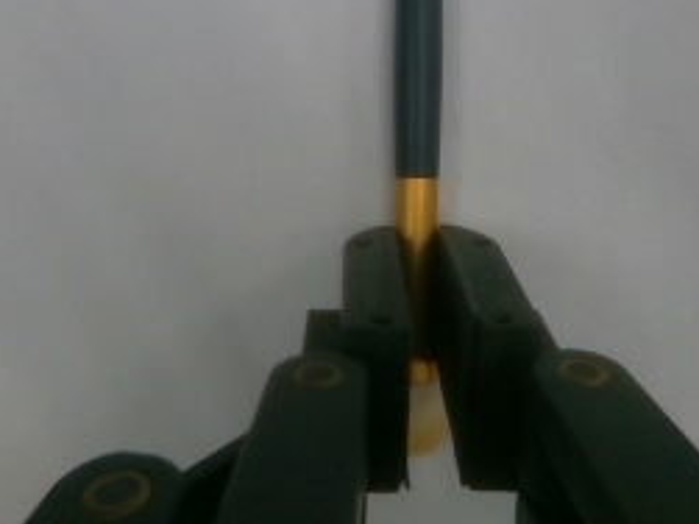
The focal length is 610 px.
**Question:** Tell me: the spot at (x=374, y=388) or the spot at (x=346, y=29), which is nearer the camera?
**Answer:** Of the spot at (x=346, y=29) and the spot at (x=374, y=388), the one nearer the lens is the spot at (x=374, y=388).

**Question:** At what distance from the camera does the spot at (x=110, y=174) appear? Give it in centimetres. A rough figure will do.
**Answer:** The spot at (x=110, y=174) is at a depth of 11 cm.

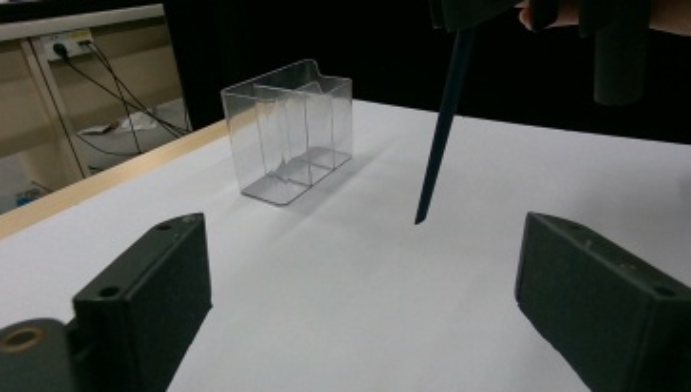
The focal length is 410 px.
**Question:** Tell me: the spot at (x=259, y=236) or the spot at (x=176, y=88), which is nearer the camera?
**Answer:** Of the spot at (x=176, y=88) and the spot at (x=259, y=236), the one nearer the lens is the spot at (x=259, y=236).

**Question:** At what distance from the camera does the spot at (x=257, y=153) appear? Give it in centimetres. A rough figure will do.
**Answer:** The spot at (x=257, y=153) is at a depth of 37 cm.

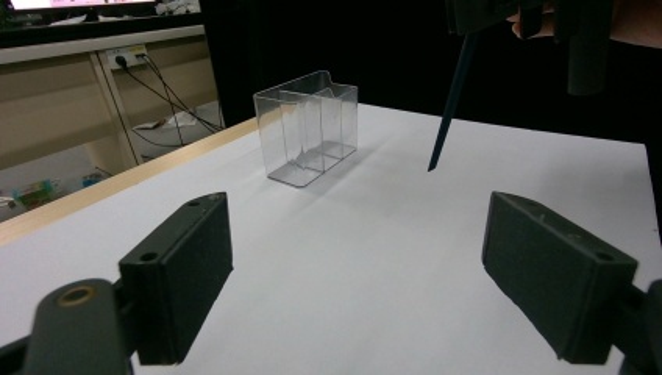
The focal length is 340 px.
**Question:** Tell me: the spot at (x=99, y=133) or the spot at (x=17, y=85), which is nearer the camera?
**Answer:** Of the spot at (x=17, y=85) and the spot at (x=99, y=133), the one nearer the lens is the spot at (x=17, y=85).

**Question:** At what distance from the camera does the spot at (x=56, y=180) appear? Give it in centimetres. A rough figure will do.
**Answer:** The spot at (x=56, y=180) is at a depth of 178 cm.

